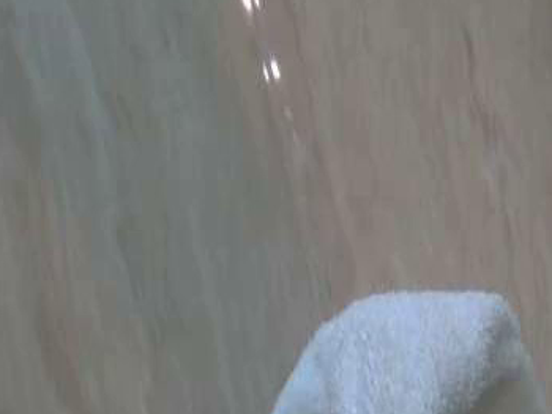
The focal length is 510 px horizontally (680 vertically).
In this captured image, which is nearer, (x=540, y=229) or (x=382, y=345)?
(x=382, y=345)

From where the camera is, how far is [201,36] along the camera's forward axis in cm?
31.0

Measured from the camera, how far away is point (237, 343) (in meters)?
0.294

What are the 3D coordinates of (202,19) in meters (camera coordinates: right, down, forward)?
(-0.041, -0.080, 0.311)

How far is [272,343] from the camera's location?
0.291 metres

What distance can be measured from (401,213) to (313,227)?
0.051 m

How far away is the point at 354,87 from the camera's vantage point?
0.965 ft

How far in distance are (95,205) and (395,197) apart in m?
0.173

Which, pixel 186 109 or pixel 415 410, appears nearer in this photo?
pixel 415 410

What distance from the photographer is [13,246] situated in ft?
1.048

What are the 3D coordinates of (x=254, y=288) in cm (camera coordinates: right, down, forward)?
(-1.1, 3.5, 29.4)

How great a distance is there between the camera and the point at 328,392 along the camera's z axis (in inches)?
7.71

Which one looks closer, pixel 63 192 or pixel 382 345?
pixel 382 345

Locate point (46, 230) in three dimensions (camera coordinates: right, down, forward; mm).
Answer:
(-131, 11, 317)

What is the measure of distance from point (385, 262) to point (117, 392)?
0.164 m

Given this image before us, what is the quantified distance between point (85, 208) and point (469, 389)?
229 millimetres

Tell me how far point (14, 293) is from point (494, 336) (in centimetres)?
26.7

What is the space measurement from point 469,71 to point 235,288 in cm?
16.3

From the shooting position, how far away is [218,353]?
0.968 feet

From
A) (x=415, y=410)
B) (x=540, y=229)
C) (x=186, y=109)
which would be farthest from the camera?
(x=186, y=109)

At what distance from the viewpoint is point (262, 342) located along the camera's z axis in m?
0.292

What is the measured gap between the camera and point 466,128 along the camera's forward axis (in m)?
0.283

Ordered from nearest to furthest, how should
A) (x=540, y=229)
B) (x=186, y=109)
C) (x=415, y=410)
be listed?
(x=415, y=410) → (x=540, y=229) → (x=186, y=109)
